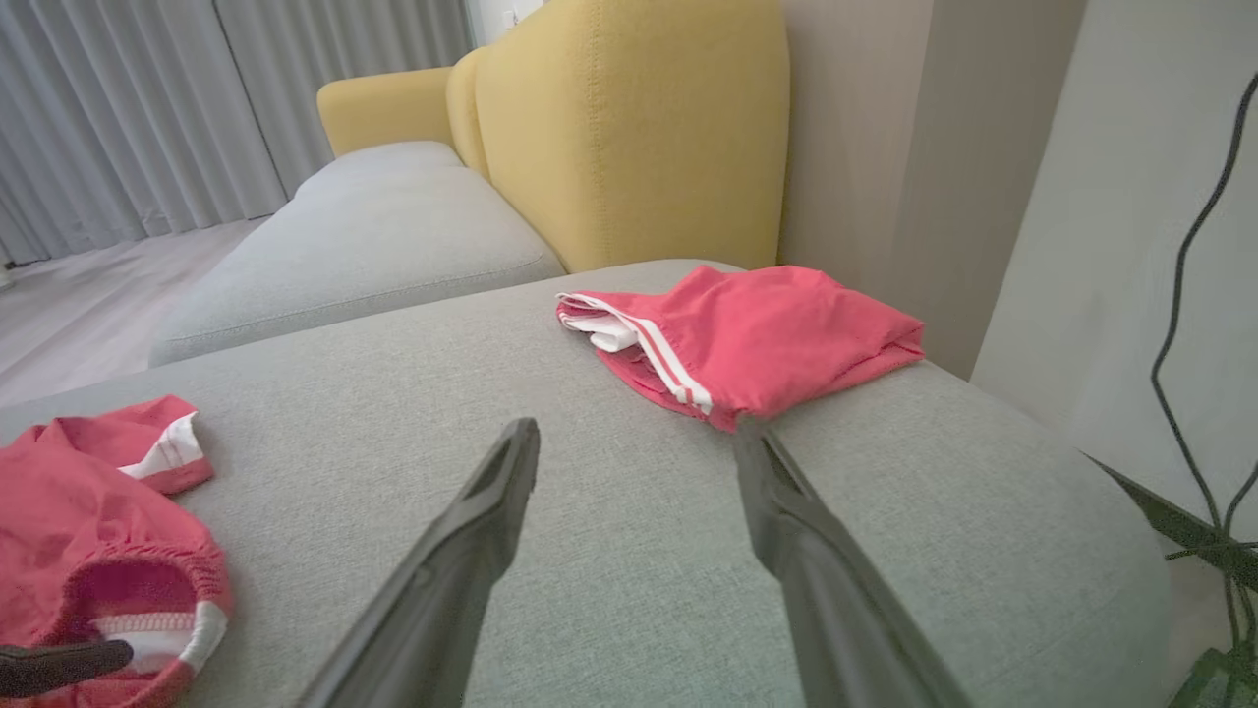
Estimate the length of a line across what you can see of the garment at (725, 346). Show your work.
Real span ≈ 21.1 cm
Edges: (611, 369), (900, 312)
Apparent span = √((900 − 611)² + (369 − 312)²) = 295 px
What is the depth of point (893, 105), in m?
0.540
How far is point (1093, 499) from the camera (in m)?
0.243
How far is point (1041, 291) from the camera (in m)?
0.680
